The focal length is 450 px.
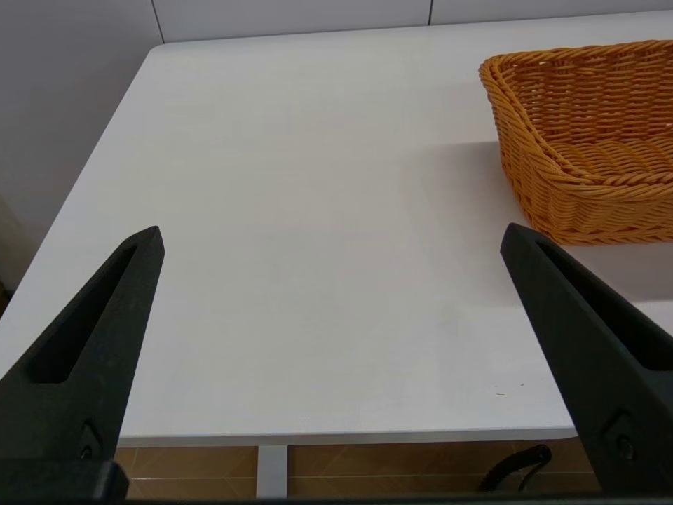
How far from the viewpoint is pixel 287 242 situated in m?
0.386

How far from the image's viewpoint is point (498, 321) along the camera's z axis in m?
0.332

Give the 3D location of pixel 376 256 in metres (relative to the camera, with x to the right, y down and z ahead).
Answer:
(0.033, 0.003, 0.376)

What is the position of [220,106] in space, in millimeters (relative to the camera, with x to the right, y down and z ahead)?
(-142, -178, 545)

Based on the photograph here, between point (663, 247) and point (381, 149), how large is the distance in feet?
0.856

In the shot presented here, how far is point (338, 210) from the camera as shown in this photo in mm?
415

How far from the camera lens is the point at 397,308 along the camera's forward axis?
1.113ft

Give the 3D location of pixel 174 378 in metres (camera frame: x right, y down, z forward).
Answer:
(-0.109, 0.085, 0.297)

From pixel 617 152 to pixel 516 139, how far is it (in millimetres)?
156

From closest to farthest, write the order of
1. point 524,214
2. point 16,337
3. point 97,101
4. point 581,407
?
point 581,407, point 16,337, point 524,214, point 97,101

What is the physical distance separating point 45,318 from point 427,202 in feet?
1.094

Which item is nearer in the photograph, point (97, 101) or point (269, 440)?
point (269, 440)

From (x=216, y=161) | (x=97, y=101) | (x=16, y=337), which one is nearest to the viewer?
(x=16, y=337)

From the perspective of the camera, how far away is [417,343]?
319 mm

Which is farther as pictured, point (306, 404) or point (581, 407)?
point (306, 404)

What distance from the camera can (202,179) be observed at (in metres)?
0.446

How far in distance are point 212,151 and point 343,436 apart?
1.083ft

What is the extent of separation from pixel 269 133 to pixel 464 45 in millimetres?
338

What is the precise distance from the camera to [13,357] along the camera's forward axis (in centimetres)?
30.4

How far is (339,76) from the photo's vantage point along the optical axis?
59.5 centimetres

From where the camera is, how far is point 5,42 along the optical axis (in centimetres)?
69.4

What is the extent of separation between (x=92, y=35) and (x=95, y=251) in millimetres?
499

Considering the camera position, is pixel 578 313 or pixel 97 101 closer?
pixel 578 313
